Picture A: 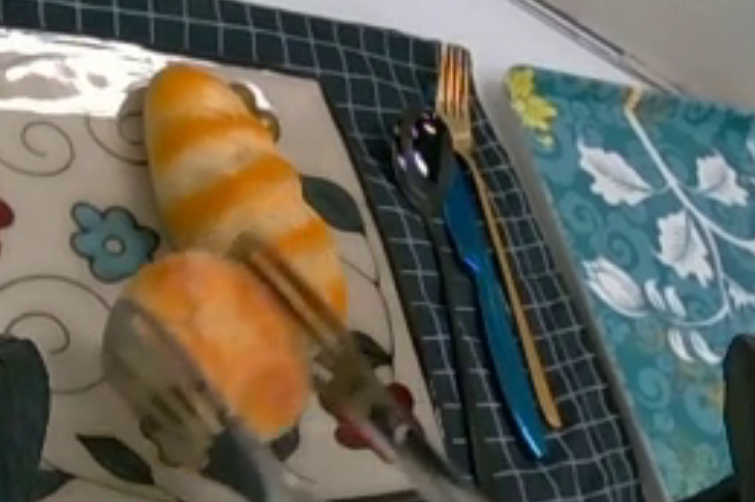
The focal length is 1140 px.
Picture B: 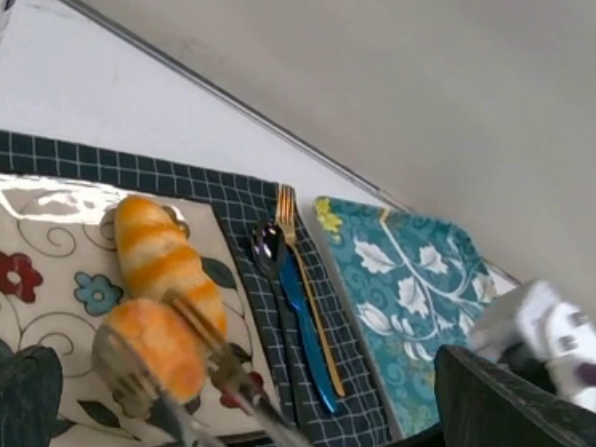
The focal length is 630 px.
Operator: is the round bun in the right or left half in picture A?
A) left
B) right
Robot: A
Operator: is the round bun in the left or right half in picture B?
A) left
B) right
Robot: A
